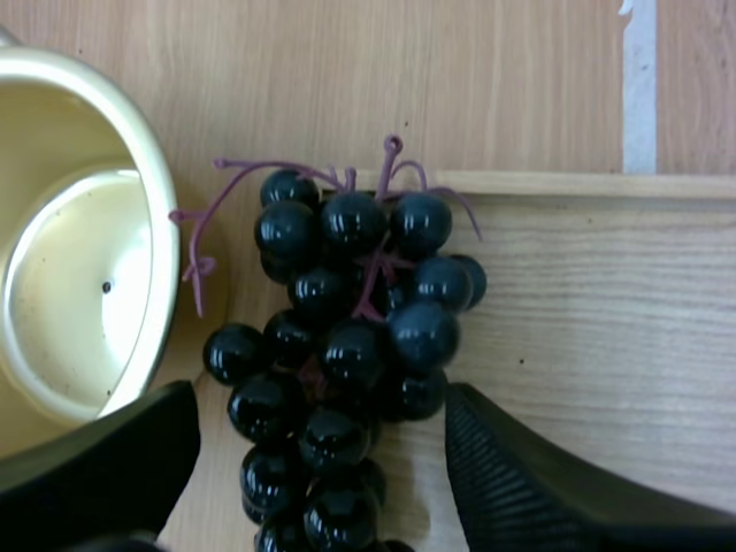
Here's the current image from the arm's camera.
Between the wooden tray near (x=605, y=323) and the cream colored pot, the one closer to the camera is the wooden tray.
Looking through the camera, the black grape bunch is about 0.13 m away.
